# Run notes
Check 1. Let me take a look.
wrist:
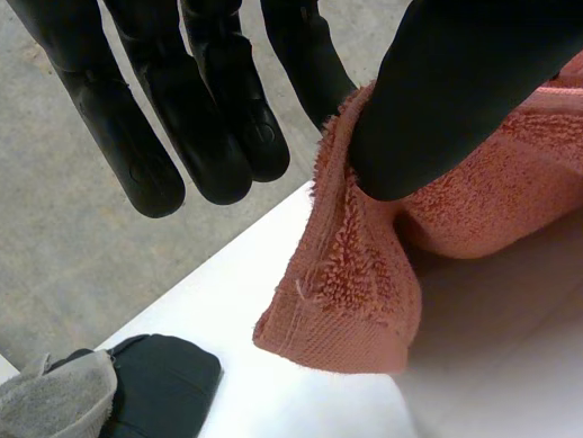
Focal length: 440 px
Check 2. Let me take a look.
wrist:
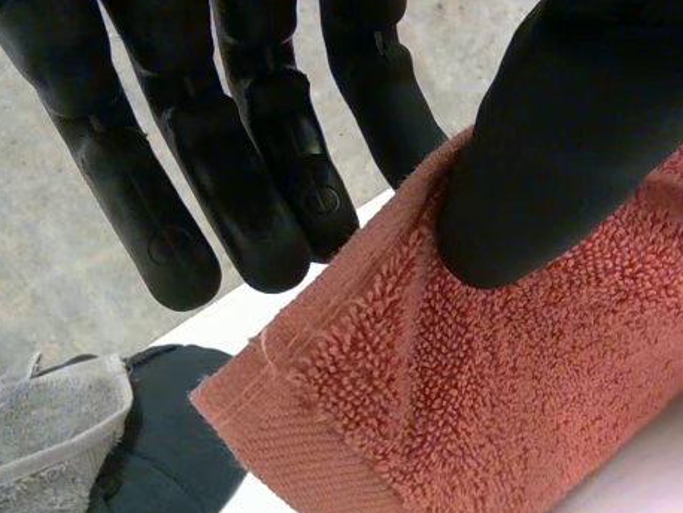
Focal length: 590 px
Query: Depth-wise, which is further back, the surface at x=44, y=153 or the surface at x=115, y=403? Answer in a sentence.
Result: That would be the surface at x=44, y=153.
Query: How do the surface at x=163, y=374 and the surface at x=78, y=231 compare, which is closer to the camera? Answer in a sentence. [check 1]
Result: I'd say the surface at x=163, y=374.
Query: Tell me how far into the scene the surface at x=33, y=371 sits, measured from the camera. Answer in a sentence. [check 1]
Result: The camera is 36.2 cm from the surface at x=33, y=371.
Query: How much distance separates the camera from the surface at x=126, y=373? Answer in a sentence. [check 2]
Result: The camera is 34.0 cm from the surface at x=126, y=373.
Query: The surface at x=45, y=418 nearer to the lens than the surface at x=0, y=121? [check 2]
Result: yep
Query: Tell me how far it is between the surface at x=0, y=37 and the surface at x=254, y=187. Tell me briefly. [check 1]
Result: Looks like 43.1 cm.
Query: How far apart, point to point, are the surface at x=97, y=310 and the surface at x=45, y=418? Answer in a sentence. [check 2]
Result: It comes to 39.8 cm.
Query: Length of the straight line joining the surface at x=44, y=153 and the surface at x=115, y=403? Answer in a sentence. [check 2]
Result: My estimate is 41.0 cm.
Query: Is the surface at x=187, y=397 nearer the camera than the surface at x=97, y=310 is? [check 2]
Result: yep
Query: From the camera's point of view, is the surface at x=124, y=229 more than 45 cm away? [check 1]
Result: yep
